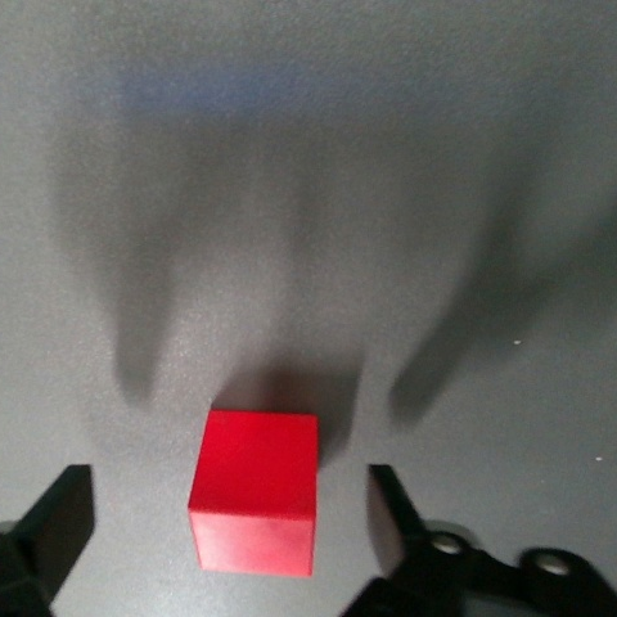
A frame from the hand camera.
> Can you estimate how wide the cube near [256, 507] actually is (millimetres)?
34 mm
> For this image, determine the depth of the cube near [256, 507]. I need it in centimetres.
13.2 cm
